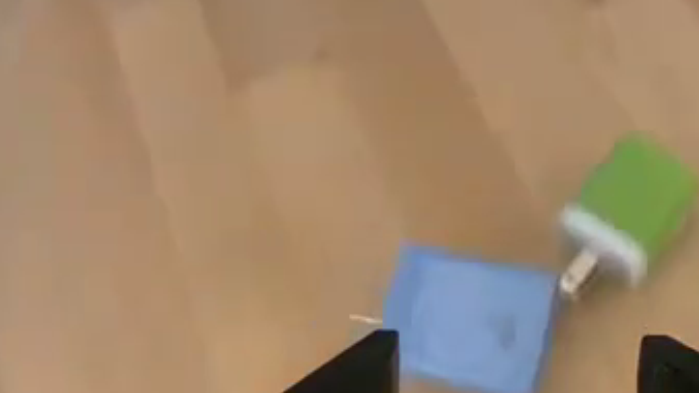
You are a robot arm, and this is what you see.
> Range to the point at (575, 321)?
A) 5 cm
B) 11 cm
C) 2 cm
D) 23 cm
D) 23 cm
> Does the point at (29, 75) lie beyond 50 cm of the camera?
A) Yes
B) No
B) No
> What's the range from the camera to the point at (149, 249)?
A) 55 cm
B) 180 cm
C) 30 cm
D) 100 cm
C) 30 cm
